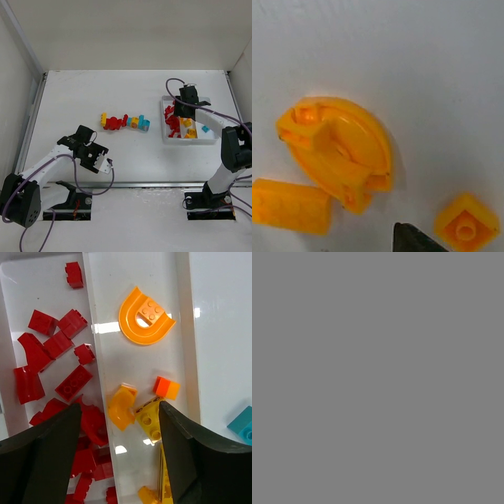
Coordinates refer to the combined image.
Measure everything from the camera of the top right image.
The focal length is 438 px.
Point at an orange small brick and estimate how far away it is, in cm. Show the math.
Position in the image: (289, 206)
Endpoints: (285, 229), (293, 183)
Size in pixels = √((293 - 285)² + (229 - 183)²) = 47 px
Physical size ≈ 1.8 cm
Distance = focal length × physical size / size in pixels = 438 × 1.8 / 47 = 16.8 cm
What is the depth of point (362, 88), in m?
0.15
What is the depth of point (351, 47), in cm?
14.2
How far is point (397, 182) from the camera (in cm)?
15.8
